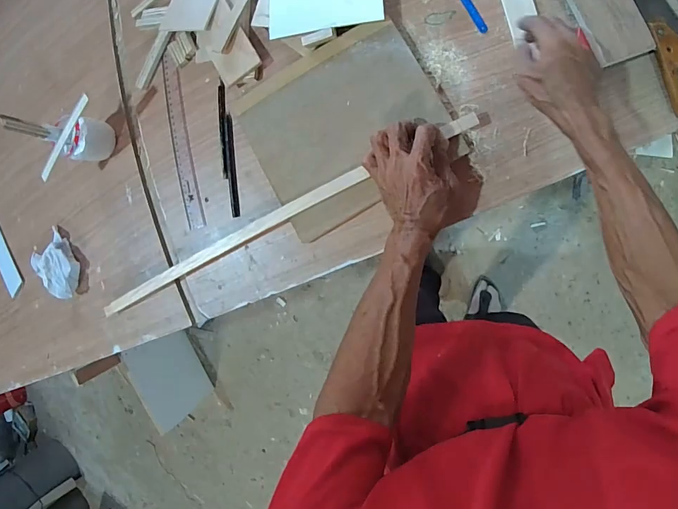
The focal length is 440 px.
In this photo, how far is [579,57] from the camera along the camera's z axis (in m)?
0.345

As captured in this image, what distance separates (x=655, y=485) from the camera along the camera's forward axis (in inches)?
6.90

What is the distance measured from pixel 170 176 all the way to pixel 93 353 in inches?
13.93

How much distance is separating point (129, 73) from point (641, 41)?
762 millimetres

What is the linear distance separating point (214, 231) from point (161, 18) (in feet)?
1.098

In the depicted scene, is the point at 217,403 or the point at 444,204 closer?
the point at 444,204

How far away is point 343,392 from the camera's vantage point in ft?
1.246

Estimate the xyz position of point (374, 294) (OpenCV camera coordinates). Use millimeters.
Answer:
(36, 41, 443)

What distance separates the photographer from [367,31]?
491mm

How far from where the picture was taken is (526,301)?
1257 mm

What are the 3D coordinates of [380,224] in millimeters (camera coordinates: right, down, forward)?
(52, -38, 543)

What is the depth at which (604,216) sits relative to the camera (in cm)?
34.7

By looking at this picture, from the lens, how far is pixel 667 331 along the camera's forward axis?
281mm

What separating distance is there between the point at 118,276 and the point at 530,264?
1118mm

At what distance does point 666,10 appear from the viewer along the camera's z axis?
40.1cm

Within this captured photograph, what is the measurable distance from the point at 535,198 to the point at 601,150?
930mm

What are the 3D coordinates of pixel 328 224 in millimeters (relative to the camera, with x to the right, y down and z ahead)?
(-13, -36, 541)

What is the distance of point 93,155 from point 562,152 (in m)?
0.663

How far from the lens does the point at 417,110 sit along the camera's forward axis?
0.494 m
